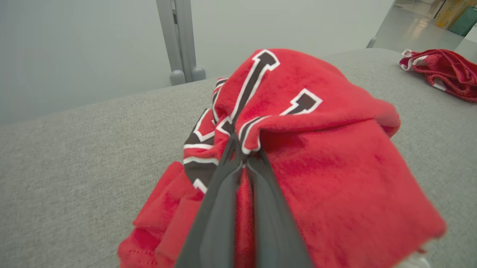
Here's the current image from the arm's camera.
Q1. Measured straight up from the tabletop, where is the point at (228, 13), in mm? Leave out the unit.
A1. 19

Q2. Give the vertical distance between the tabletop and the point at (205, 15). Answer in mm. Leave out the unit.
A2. 18

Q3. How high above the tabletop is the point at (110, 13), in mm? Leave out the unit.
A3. 38

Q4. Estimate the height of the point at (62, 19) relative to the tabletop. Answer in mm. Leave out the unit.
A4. 38

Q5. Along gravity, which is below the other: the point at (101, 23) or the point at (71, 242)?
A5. point at (71, 242)

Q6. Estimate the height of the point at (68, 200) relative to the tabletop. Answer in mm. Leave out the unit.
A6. 0

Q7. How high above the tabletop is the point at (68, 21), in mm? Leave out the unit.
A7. 33

